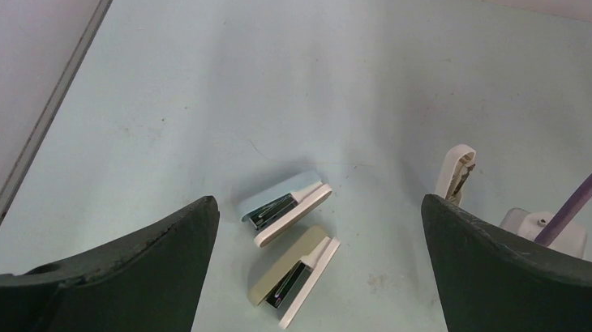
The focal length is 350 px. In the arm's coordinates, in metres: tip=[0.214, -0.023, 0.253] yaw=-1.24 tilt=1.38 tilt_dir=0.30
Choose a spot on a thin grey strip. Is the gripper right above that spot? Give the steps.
Thin grey strip: pixel (3, 200)
Going straight down, the gripper lands at: (286, 284)
Offset right in the image: about -0.302 m
Offset up in the image: about 0.081 m
Image right, in the arm's axes = (cos(yaw), sin(yaw)) = (cos(-1.24), sin(-1.24)) = (0.325, -0.946)
Image up, in the arm's axes = (-sin(yaw), cos(yaw)) = (0.946, 0.325)
Move = offset right * image right + offset up * image up = -0.302 * (0.325, -0.946) + 0.081 * (0.946, 0.325) = (-0.022, 0.312) m
New position = tip + move = (0.214, -0.023) + (-0.022, 0.312) = (0.192, 0.289) m
Length of the move = sqrt((-0.022)^2 + 0.312^2) = 0.313 m
Lined up (within 0.02 m)? 0.313 >= 0.02, so no
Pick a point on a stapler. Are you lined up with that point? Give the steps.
Stapler: pixel (273, 208)
Going straight down, the gripper lands at: (286, 284)
Offset right in the image: about -0.018 m
Offset up in the image: about 0.078 m
Image right, in the arm's axes = (cos(yaw), sin(yaw)) = (cos(-1.24), sin(-1.24)) = (0.325, -0.946)
Image up, in the arm's axes = (-sin(yaw), cos(yaw)) = (0.946, 0.325)
Move = offset right * image right + offset up * image up = -0.018 * (0.325, -0.946) + 0.078 * (0.946, 0.325) = (0.068, 0.042) m
New position = tip + move = (0.214, -0.023) + (0.068, 0.042) = (0.282, 0.019) m
Length of the move = sqrt(0.068^2 + 0.042^2) = 0.080 m
Lined up (within 0.02 m)? 0.080 >= 0.02, so no
